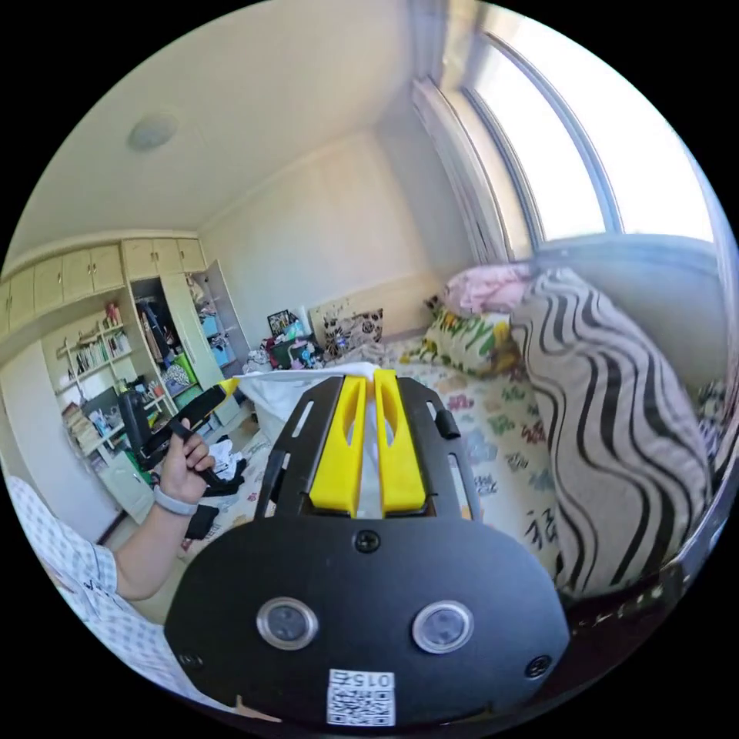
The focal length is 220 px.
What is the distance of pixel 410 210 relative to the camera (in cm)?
197.5

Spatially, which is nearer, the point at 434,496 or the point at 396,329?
the point at 434,496

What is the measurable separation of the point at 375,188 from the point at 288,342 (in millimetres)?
2101

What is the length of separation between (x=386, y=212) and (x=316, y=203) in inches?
34.30

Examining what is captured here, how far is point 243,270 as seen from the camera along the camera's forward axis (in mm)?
2624

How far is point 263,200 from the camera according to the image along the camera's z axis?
7.095 feet

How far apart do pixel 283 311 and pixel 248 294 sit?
66.1 centimetres

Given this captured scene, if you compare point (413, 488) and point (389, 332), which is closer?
point (413, 488)

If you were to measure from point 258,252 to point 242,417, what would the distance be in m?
2.41

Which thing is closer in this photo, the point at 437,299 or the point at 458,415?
the point at 458,415

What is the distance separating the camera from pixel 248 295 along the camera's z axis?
277.4 cm

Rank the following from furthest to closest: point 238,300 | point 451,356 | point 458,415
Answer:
point 238,300 → point 451,356 → point 458,415

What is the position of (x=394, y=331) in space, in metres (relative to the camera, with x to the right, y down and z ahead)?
(0.339, -0.510, 2.487)

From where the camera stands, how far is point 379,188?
1.94 meters

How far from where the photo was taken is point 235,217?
229.6 centimetres

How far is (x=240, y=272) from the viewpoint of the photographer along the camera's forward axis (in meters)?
2.64

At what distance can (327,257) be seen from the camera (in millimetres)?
2383

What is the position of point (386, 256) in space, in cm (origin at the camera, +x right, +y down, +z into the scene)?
(23.3, -134.4, 224.7)

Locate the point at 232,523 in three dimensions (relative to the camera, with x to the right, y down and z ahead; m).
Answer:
(-0.533, 0.593, 0.642)

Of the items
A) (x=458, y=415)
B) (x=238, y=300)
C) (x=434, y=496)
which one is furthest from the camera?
(x=238, y=300)

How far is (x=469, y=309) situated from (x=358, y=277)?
1584 mm

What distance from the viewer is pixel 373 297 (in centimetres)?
243.2

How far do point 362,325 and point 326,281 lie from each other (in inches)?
30.58
